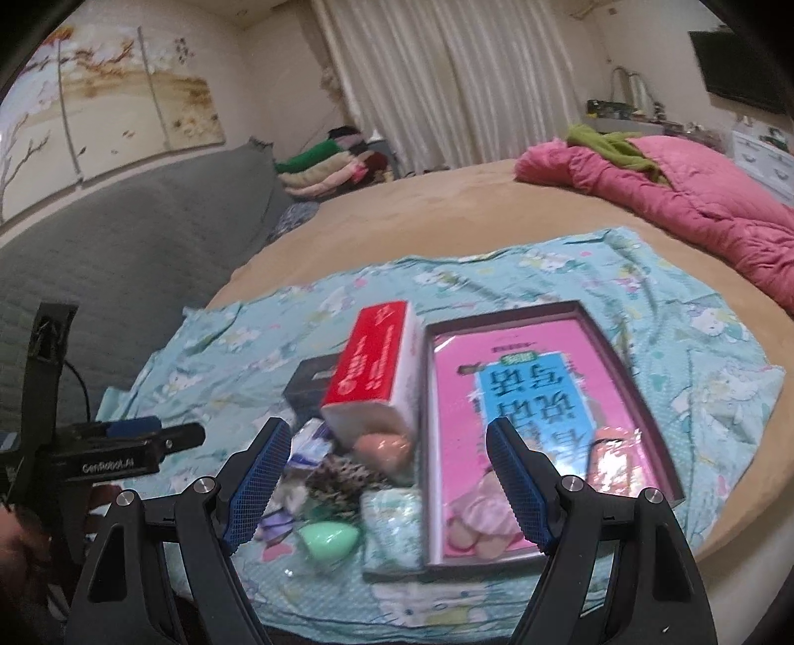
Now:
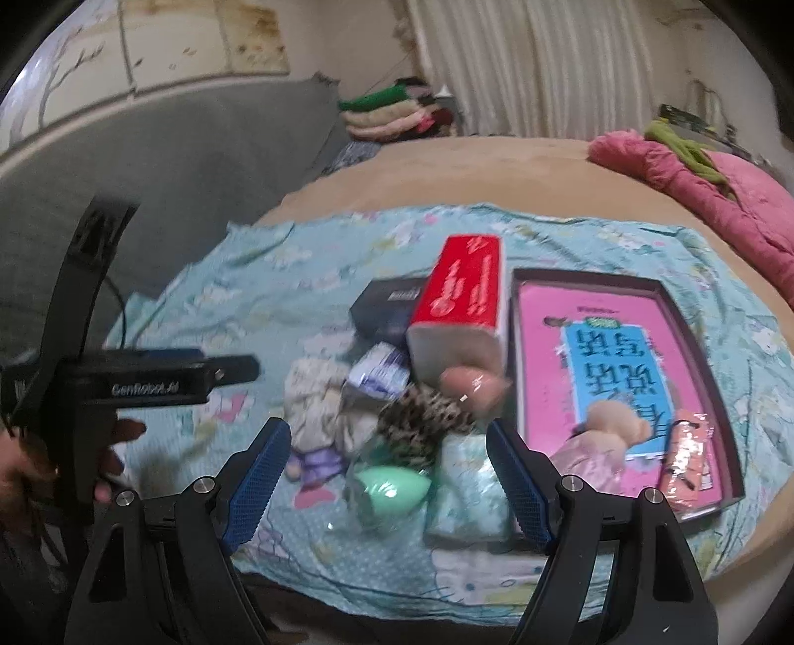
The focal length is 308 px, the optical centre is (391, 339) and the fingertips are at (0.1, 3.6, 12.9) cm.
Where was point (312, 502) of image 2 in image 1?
[276, 555]
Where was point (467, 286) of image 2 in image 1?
[369, 362]
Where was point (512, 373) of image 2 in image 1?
[425, 427]
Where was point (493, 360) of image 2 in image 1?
[396, 424]
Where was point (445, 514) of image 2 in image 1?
[370, 555]
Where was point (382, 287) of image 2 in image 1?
[309, 367]
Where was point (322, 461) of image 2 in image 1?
[276, 522]
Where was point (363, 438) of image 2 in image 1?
[300, 501]
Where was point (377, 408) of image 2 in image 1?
[305, 477]
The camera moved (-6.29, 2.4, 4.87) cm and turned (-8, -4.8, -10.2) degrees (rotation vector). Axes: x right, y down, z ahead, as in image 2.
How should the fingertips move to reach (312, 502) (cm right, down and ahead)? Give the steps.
Match in image 1: (276, 555)
Lens distortion: too large to triangulate
Depth ~ 22.2 cm
Right of the camera ~ -6.5 cm
Down from the camera ~ 13.5 cm
From the fingertips = (right, down, depth) - fingertips = (-6.5, 13.5, 22.2) - (0.1, 3.6, 12.9) = (-6.6, 9.9, 9.3) cm
Would closing now pinch that exact spot? no
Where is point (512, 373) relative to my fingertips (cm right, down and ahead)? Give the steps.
Match in image 1: (425, 427)
Lens distortion: too large to triangulate
Depth ~ 25.7 cm
Right of the camera ~ 10.7 cm
Down from the camera ~ 3.0 cm
From the fingertips = (right, down, depth) - fingertips = (10.7, 3.0, 25.7) - (0.1, 3.6, 12.9) = (10.6, -0.6, 12.8) cm
Would closing now pinch that exact spot? no
